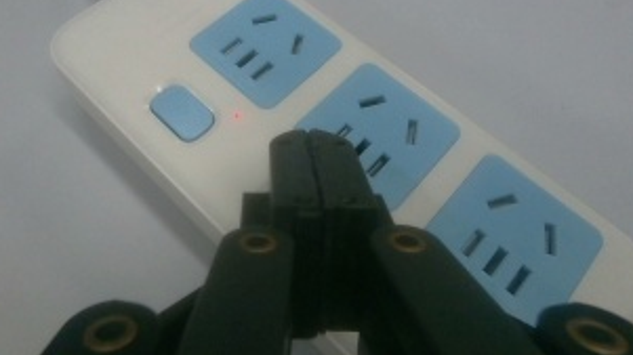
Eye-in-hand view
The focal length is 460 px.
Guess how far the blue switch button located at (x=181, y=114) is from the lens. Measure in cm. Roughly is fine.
13 cm.
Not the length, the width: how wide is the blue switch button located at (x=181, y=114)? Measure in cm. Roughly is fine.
1 cm.
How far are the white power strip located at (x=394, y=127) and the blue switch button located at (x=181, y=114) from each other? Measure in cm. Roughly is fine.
6 cm.
